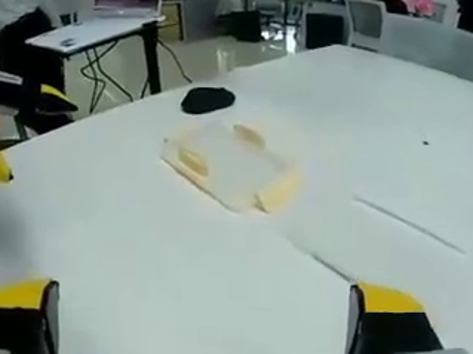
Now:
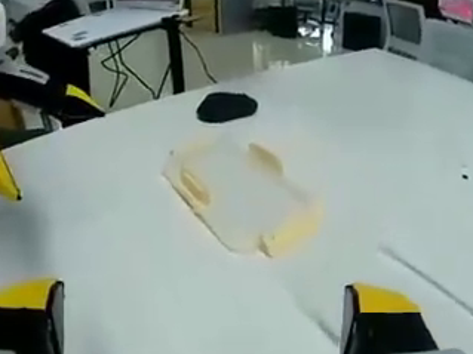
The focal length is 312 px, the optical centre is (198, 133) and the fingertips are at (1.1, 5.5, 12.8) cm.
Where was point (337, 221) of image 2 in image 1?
[318, 182]
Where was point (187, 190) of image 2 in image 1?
[187, 167]
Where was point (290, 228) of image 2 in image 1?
[277, 189]
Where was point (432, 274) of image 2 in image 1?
[404, 215]
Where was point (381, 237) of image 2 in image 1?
[357, 192]
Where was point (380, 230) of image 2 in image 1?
[356, 185]
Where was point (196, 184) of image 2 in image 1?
[196, 160]
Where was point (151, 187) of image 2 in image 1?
[150, 169]
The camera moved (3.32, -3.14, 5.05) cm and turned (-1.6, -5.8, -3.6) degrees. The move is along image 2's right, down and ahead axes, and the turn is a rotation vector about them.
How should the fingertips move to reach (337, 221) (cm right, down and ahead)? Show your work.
Match in image 1: (318, 182)
Lens distortion: too large to triangulate
Estimated depth: about 28.8 cm
Right of the camera: about 14.2 cm
Down from the camera: about 9.0 cm
From the fingertips = (right, down, depth) - fingertips = (14.2, 9.0, 28.8) - (1.1, 5.5, 12.8) = (13.1, 3.5, 16.0) cm
Would the fingertips close on that exact spot? no
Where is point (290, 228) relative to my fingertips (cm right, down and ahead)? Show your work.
Match in image 1: (277, 189)
Lens distortion: too large to triangulate
Estimated depth: about 28.5 cm
Right of the camera: about 9.0 cm
Down from the camera: about 9.2 cm
From the fingertips = (right, down, depth) - fingertips = (9.0, 9.2, 28.5) - (1.1, 5.5, 12.8) = (7.9, 3.7, 15.7) cm
Would the fingertips close on that exact spot? no
